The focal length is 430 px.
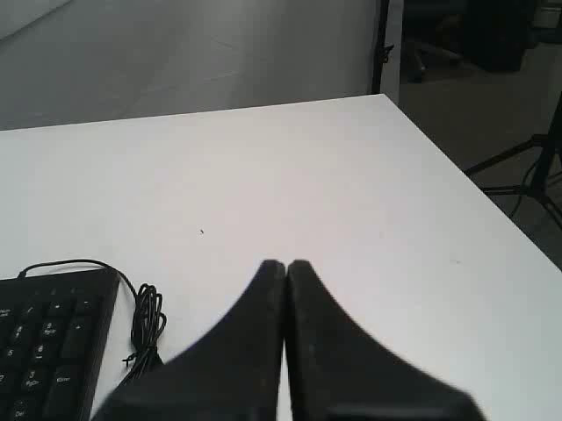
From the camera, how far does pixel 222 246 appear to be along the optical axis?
1.239ft

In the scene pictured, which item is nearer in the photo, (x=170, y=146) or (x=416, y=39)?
(x=170, y=146)

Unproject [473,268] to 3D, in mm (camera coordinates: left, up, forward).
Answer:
(-153, -61, 345)

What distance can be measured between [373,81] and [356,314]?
85.0 centimetres

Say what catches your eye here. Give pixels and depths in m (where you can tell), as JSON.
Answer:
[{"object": "tripod leg", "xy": [507, 155], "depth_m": 1.229}, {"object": "bundled cable", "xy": [145, 329]}]

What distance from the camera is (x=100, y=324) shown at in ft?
0.967

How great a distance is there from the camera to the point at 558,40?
125.55 inches

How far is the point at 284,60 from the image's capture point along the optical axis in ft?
3.247

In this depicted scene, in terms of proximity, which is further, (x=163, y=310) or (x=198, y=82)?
(x=198, y=82)

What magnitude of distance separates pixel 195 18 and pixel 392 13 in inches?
17.57

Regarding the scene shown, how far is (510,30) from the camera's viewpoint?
256.9cm

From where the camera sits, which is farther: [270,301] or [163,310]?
[163,310]

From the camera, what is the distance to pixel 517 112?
7.256 ft

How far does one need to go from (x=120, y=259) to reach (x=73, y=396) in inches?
5.36

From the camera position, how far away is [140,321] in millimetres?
303

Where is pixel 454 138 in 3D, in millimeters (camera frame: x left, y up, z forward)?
(-805, 251, 2011)

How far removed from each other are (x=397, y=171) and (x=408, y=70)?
8.300 feet

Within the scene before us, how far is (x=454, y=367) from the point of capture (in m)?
0.274
